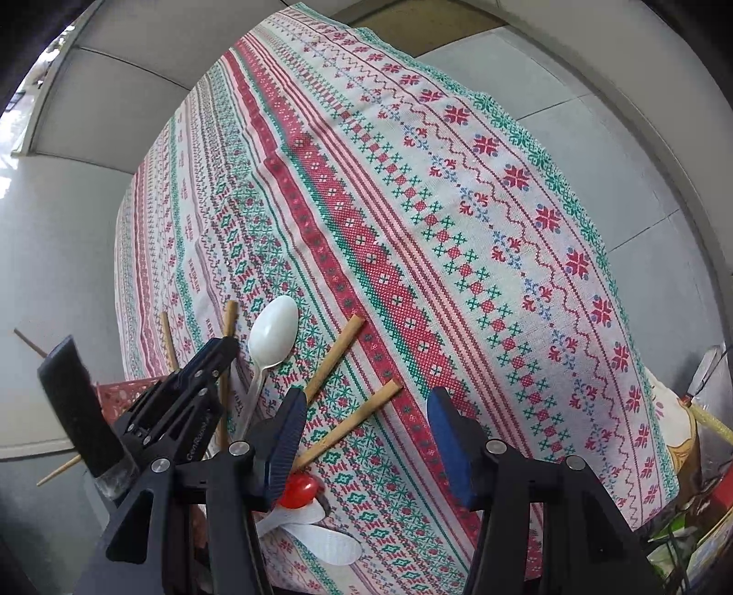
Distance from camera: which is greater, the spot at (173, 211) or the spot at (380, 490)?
the spot at (173, 211)
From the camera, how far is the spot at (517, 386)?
13.3 centimetres
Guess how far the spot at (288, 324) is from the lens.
19.0 centimetres
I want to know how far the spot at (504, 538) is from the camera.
4.4 centimetres
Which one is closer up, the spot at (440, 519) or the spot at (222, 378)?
the spot at (440, 519)
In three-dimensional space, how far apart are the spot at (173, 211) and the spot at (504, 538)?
42.3 centimetres
